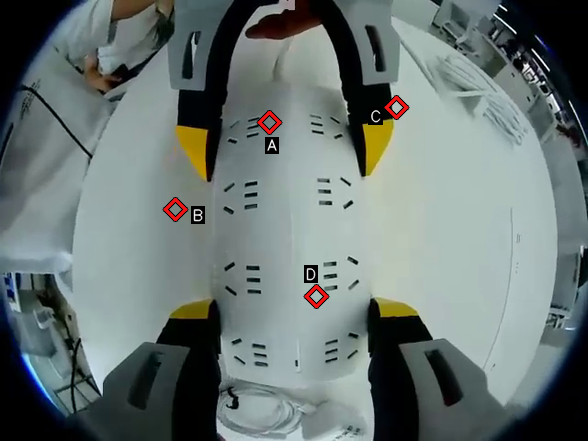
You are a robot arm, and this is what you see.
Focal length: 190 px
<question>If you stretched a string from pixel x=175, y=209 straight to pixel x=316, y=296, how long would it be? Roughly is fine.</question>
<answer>5 inches</answer>
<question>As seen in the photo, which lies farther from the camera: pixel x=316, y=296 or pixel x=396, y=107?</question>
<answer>Pixel x=396, y=107</answer>
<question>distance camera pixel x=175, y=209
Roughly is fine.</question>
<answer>5 inches</answer>
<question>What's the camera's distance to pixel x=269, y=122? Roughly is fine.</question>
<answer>4 inches</answer>
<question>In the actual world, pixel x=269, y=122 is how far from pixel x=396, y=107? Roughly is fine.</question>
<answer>5 inches</answer>
